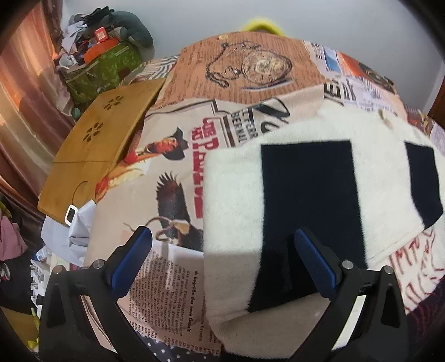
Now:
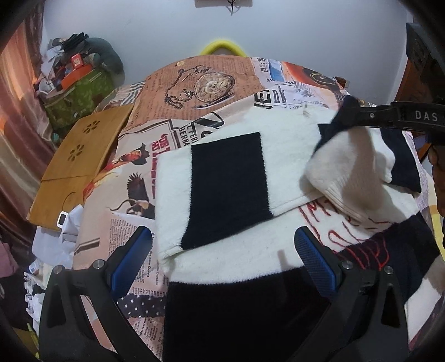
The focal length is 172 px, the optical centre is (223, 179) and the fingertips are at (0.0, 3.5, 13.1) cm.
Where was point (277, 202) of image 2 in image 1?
[374, 250]
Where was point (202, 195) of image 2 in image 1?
[279, 228]
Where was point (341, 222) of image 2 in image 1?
[416, 272]
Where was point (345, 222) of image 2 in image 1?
[419, 273]
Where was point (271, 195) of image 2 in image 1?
[367, 238]
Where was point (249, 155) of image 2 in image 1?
[340, 172]
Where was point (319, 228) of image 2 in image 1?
[402, 281]
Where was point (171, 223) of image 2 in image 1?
[233, 271]
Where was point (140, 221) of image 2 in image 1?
[178, 254]
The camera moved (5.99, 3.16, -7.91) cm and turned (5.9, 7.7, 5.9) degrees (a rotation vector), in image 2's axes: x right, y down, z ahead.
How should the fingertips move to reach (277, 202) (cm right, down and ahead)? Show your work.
Same point in image 1: (374, 250)
Lens distortion: too large to triangulate
Depth ≈ 18.6 cm
Right of the camera ≈ 6.2 cm
Down from the camera ≈ 2.6 cm
Offset = (right, down, depth) - fingertips = (6.2, 2.6, 18.6) - (0.0, 3.5, 13.1) = (6.2, -0.9, 5.5) cm
Is that point where the fingertips would close? no
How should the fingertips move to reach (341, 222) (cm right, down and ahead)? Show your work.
Same point in image 1: (416, 272)
Lens distortion: too large to triangulate
Depth ≈ 15.5 cm
Right of the camera ≈ 13.3 cm
Down from the camera ≈ 4.7 cm
Offset = (right, down, depth) - fingertips = (13.3, 4.7, 15.5) - (0.0, 3.5, 13.1) = (13.3, 1.2, 2.4) cm
Is that point where the fingertips would close? no
